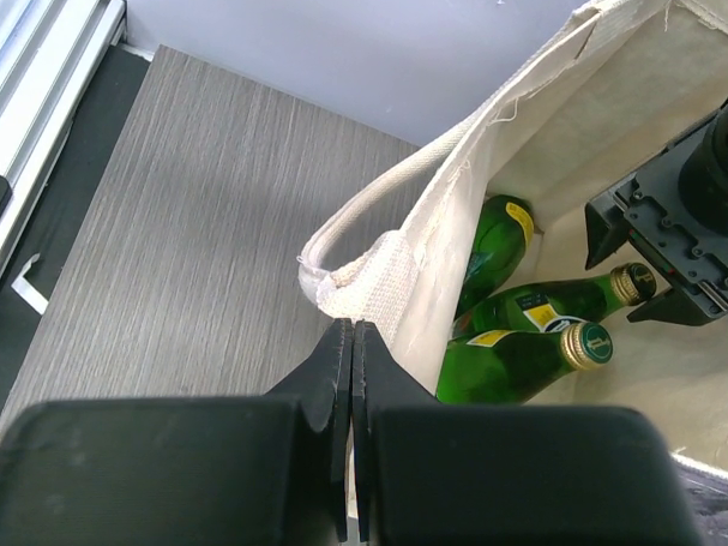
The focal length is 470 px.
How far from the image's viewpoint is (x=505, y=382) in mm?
301

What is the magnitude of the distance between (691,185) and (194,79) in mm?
410

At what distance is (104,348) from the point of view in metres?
0.336

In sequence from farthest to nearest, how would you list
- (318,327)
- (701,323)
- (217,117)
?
(217,117) > (318,327) > (701,323)

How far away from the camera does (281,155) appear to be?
451 millimetres

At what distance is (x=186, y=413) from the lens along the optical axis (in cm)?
3.4

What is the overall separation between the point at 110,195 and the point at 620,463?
0.416m

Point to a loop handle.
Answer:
(391, 187)

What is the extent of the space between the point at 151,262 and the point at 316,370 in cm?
31.6

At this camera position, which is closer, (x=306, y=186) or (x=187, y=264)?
(x=187, y=264)

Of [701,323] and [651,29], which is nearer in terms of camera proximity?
[701,323]

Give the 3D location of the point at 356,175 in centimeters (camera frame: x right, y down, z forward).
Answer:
(-0.7, -9.8, 47.7)

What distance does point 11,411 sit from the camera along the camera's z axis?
0.304 m

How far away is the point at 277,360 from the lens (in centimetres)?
38.2

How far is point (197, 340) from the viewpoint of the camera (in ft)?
1.192

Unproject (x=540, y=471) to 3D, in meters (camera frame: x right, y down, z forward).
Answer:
(0.012, 0.013, 0.031)

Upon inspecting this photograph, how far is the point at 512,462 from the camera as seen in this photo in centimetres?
3.2

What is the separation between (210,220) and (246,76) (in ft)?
0.596
